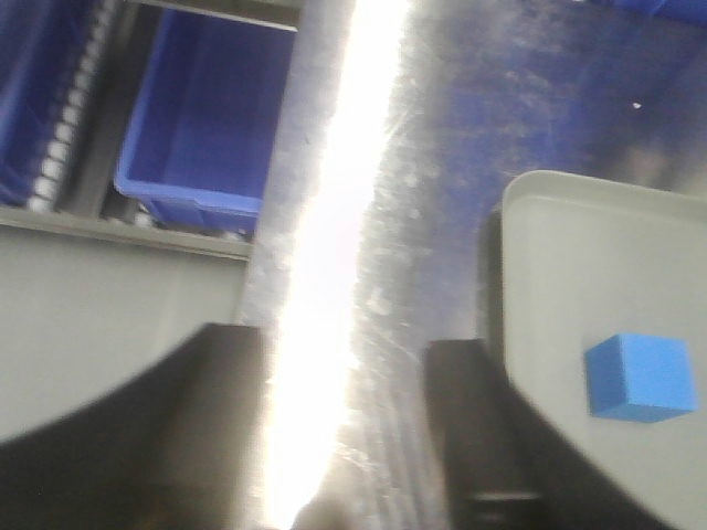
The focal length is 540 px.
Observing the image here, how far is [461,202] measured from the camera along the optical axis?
33.9 centimetres

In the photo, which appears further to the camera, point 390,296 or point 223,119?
point 223,119

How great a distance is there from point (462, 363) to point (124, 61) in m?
1.128

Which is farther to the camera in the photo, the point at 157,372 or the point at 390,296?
the point at 390,296

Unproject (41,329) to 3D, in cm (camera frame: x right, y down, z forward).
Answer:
(-53.4, 15.7, 96.0)

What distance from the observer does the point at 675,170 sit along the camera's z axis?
0.378m

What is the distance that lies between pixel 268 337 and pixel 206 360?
0.609ft

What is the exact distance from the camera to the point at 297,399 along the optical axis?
0.271m

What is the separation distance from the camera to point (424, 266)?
31.6cm

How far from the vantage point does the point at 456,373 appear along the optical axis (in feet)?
0.334

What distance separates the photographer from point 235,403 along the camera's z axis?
9.8 centimetres

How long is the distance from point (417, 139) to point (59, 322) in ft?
2.794

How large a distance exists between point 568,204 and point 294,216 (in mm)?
172

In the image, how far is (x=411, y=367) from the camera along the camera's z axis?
289mm

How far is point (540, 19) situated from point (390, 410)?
324mm

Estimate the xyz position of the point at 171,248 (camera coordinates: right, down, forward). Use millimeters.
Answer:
(-301, 15, 942)

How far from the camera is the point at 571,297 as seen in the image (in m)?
0.317

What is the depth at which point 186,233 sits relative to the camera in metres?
0.923

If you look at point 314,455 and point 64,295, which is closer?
point 314,455

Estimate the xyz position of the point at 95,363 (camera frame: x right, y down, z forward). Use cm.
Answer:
(-43.3, 21.4, 94.6)

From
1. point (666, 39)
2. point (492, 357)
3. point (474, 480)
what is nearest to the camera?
point (474, 480)

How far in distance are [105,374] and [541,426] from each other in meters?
0.984

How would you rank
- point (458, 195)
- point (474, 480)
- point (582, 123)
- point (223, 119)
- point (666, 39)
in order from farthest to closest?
point (223, 119) → point (666, 39) → point (582, 123) → point (458, 195) → point (474, 480)
